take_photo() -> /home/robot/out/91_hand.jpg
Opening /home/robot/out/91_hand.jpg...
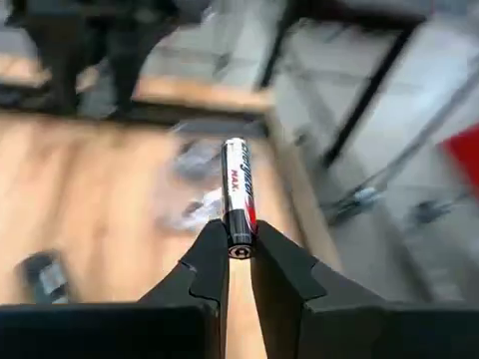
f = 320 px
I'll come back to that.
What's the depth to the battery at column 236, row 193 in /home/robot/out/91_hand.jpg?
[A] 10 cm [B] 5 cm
[A]
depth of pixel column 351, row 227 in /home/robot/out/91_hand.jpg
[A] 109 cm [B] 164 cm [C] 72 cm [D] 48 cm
[B]
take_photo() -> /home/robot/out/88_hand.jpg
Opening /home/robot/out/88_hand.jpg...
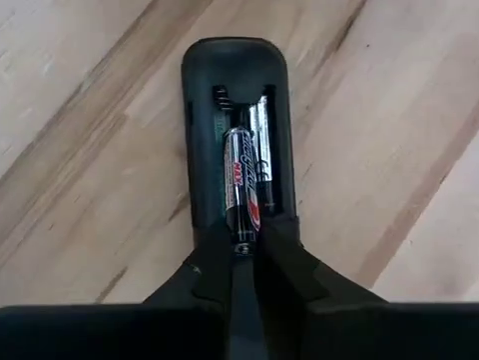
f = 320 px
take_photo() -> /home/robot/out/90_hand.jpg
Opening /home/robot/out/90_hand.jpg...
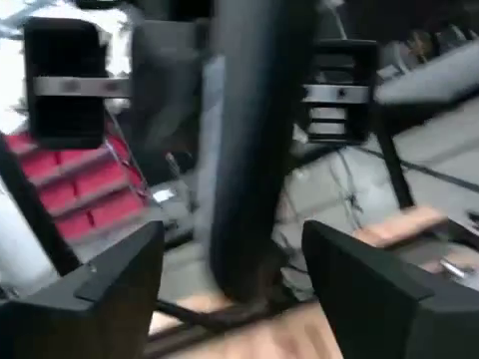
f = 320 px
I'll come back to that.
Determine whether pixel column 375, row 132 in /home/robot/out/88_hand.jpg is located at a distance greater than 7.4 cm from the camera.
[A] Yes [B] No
[A]
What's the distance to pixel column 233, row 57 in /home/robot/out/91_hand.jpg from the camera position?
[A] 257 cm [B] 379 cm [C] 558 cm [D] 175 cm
[A]
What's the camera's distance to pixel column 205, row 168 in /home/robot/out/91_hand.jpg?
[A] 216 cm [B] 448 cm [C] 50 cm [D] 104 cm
[C]
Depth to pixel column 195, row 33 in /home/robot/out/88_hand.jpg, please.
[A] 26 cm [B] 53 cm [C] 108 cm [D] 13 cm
[D]
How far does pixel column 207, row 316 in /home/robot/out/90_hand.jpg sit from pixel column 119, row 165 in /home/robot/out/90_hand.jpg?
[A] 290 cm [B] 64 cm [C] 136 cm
[A]
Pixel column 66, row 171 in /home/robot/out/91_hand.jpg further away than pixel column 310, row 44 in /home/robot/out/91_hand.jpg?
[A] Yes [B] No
[B]
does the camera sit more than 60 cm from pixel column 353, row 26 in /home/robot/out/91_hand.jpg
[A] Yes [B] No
[A]
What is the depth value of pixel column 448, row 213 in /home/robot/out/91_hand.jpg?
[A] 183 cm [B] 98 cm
[A]
